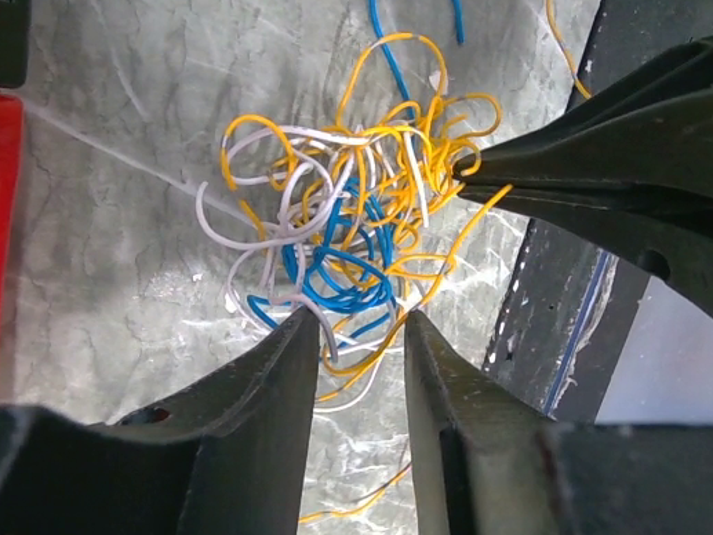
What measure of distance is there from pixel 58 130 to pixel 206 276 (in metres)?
0.059

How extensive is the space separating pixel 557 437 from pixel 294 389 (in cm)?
7.6

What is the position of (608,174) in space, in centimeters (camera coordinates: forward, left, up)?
(12.0, -5.8, 2.1)

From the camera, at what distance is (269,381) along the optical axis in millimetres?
93

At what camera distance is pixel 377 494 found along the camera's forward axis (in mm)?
259

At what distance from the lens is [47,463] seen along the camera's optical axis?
1.40 inches

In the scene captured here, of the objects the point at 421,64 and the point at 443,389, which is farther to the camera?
the point at 421,64

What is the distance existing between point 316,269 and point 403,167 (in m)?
0.046

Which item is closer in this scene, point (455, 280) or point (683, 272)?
point (683, 272)

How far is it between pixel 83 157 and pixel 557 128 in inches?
5.32

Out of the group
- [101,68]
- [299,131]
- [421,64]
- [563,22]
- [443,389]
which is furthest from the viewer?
[563,22]

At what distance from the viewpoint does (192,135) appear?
0.156m

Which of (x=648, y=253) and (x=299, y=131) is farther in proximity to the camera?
(x=299, y=131)

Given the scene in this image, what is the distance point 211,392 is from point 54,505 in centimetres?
5.2

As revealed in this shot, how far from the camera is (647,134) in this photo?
10.6 centimetres

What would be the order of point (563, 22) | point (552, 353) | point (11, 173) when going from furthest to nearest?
point (552, 353) → point (563, 22) → point (11, 173)

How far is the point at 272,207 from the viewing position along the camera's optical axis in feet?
0.580

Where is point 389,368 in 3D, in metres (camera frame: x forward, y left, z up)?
(0.233, -0.014, -0.043)

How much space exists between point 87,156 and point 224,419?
10.1cm

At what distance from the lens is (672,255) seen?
11.0 cm

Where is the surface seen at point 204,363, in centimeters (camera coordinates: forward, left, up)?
(18.5, 5.1, -3.2)

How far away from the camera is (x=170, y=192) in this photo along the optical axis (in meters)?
0.159

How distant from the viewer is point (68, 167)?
0.469 ft
